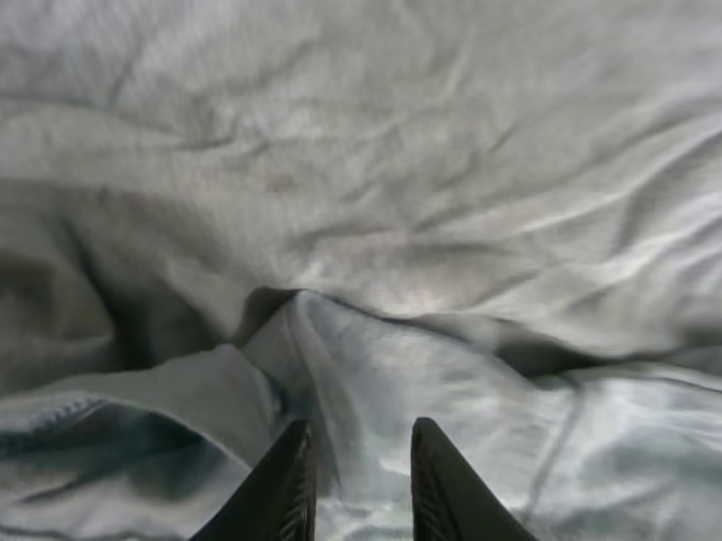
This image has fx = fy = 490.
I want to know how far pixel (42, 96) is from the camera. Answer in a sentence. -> The estimated depth of pixel (42, 96) from the camera is 11.8 centimeters.
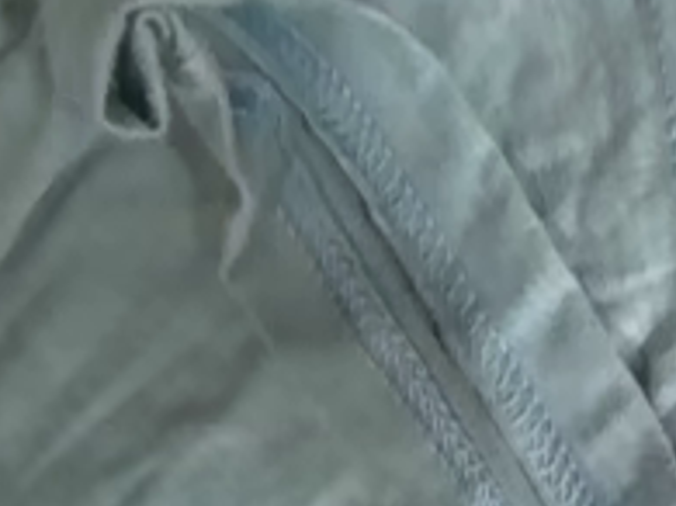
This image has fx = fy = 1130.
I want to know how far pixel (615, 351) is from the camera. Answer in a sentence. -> The estimated depth of pixel (615, 351) from the camera is 16.4 centimeters.
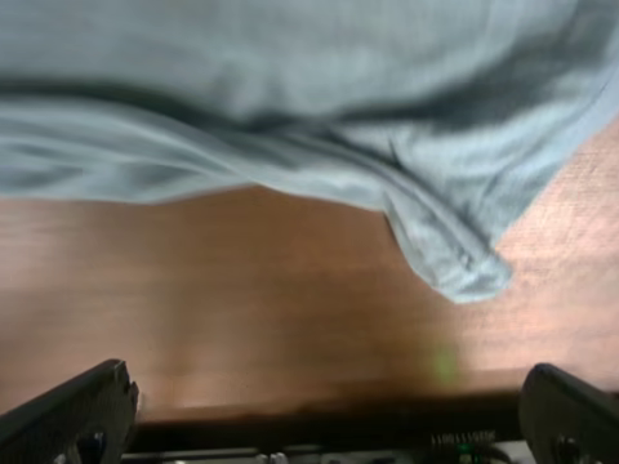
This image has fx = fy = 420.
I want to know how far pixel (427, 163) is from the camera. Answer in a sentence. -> The estimated depth of pixel (427, 163) from the camera is 19.0 centimeters.
